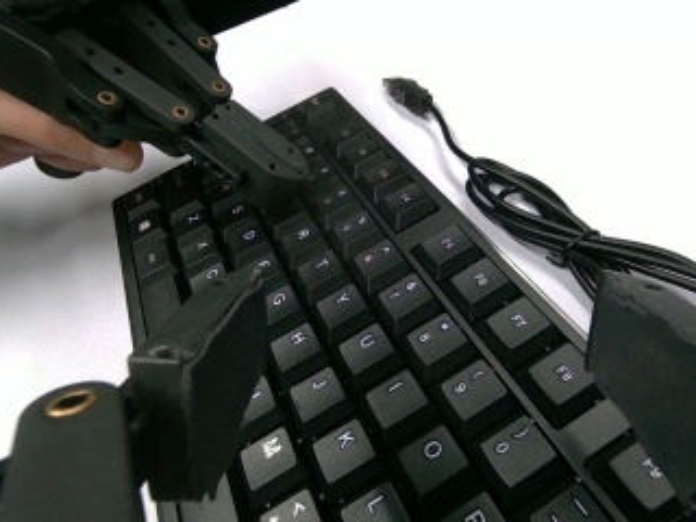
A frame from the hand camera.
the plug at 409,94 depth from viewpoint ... 9.6 in
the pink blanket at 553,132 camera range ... not in the image
